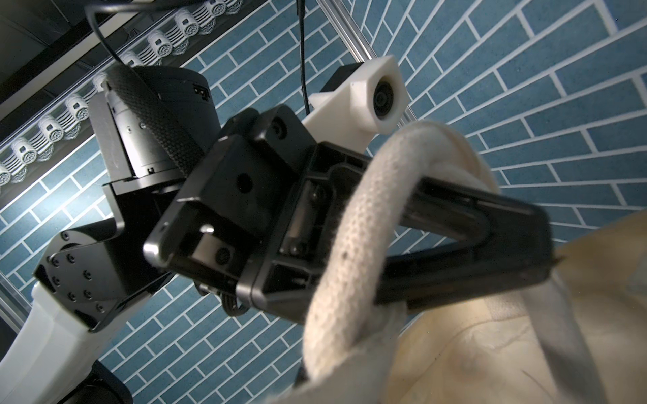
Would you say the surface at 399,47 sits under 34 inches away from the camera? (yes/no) Yes.
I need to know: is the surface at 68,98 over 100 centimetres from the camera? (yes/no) No.
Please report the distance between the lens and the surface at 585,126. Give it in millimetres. About 291 millimetres.
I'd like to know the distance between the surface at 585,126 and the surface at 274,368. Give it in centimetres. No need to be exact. About 76 centimetres.
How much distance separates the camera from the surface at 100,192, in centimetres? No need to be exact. About 55 centimetres.
